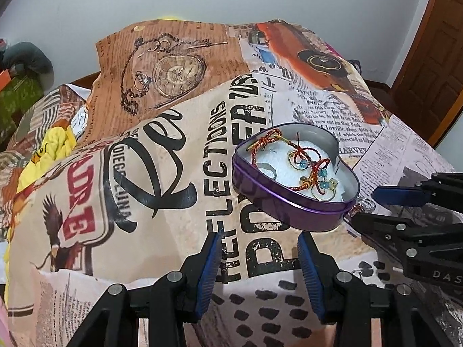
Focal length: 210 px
Looking at the purple heart-shaped tin and the bedspread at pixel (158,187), the one further back is the bedspread.
To fit around the purple heart-shaped tin, the fingers should spread 9.9 centimetres.
Measured in 3D, the distance from the bedspread to the purple heart-shaped tin at pixel (287,211) is 12.5 centimetres.
